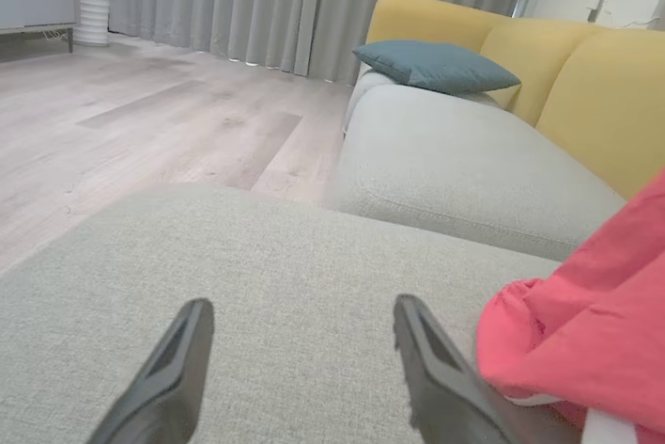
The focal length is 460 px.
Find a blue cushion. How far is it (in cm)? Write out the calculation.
Pixel: (436, 66)
Opposite edges: (355, 48), (517, 83)
Size in pixels = sqrt((517 - 355)**2 + (83 - 48)**2) = 166 px
Physical size ~ 64.0 cm
Depth = focal length * physical size / size in pixels = 460 * 64.0 / 166 = 177.3 cm
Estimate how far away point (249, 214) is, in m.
0.463
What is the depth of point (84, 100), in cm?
195.7
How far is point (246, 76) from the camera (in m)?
3.113
